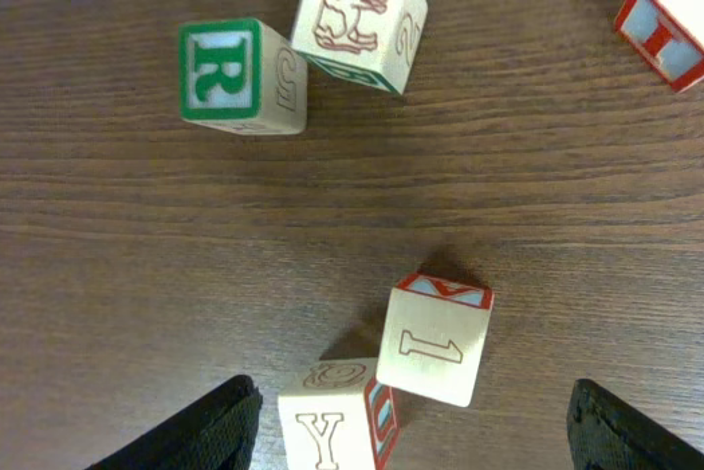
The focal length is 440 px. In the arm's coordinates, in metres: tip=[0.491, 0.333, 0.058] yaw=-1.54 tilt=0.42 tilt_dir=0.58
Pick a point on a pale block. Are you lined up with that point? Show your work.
Pale block: pixel (243, 71)
Spot straight below the gripper: (437, 350)
Offset right in the picture ≈ -0.062 m
Offset up in the picture ≈ 0.084 m
Picture right, in the arm's axes = (cos(yaw), sin(yaw)) = (cos(-1.54), sin(-1.54)) = (0.031, -1.000)
Picture up, in the arm's axes = (-sin(yaw), cos(yaw)) = (1.000, 0.031)
Move = offset right · picture right + offset up · picture up = -0.062 · (0.031, -1.000) + 0.084 · (1.000, 0.031) = (0.082, 0.065) m
Goal = tip + move = (0.491, 0.333) + (0.082, 0.065) = (0.573, 0.398) m
Length of the move = √(0.082² + 0.065²) = 0.105 m
Lined up (within 0.02 m)? 0.105 ≥ 0.02, so no
